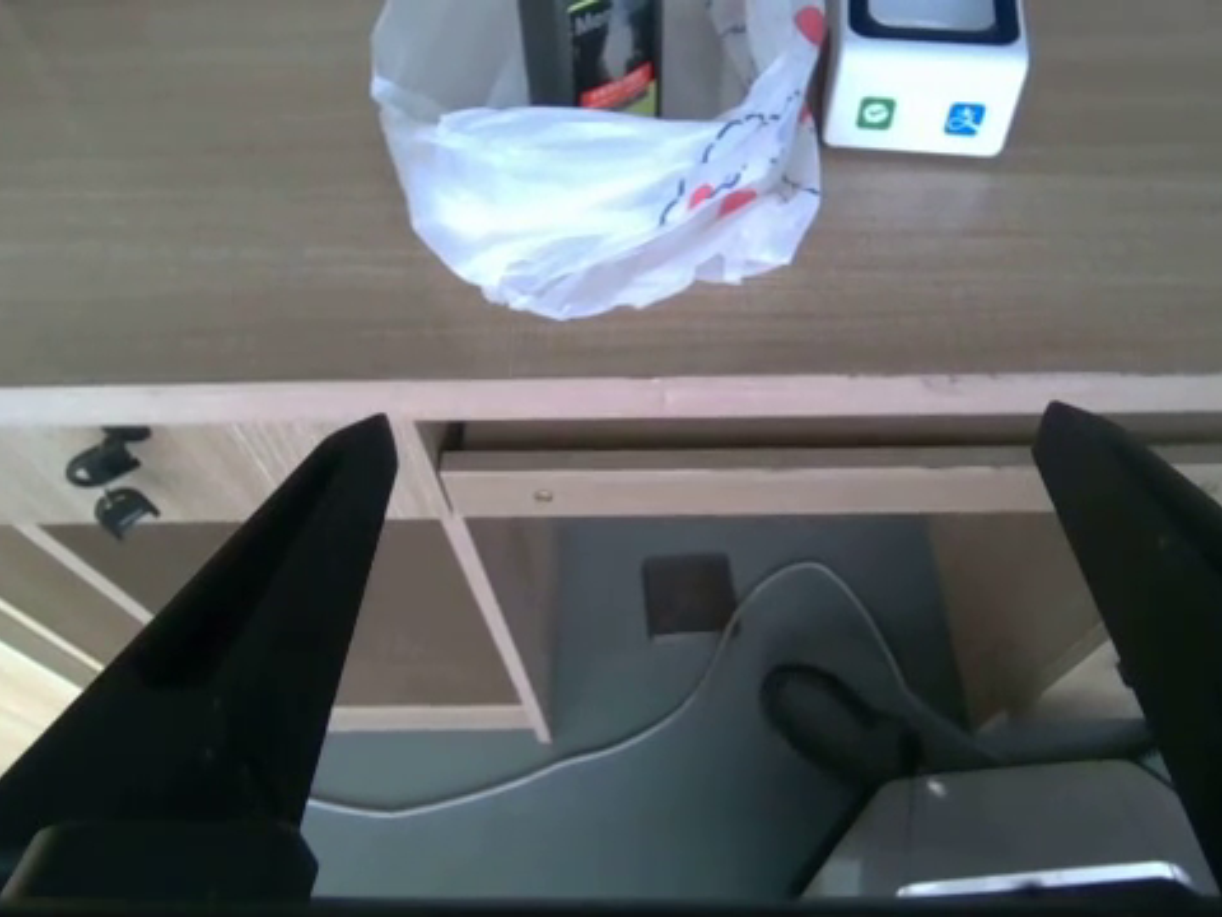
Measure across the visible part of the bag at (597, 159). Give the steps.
Real span ≈ 18.0 cm
Endpoints: (393, 159), (818, 159)
Span in the image = 818 − 393 = 425 px
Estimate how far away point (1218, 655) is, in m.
0.087
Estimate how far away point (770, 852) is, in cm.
84.0
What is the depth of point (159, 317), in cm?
36.5
